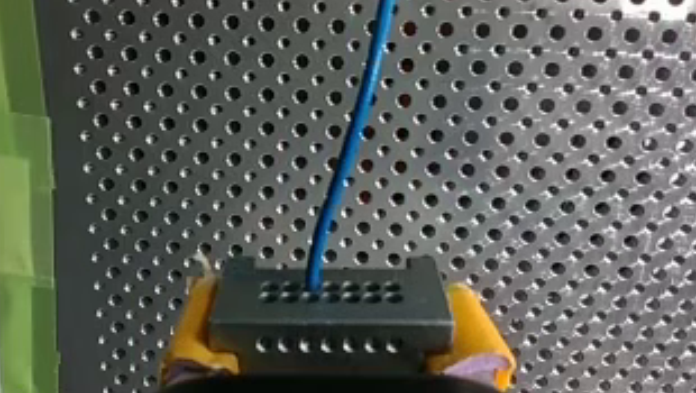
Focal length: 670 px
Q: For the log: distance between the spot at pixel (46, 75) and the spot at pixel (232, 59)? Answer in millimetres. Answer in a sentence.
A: The Euclidean distance from the spot at pixel (46, 75) to the spot at pixel (232, 59) measures 111 mm.
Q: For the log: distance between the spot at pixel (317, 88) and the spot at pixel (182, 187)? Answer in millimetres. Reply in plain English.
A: Straight-line distance, the spot at pixel (317, 88) to the spot at pixel (182, 187): 104 mm.
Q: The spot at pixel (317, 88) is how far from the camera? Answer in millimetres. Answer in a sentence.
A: The distance from the camera to the spot at pixel (317, 88) comes out to 393 mm.
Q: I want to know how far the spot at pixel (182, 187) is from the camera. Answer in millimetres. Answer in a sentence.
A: The spot at pixel (182, 187) appears at a camera distance of 414 mm.
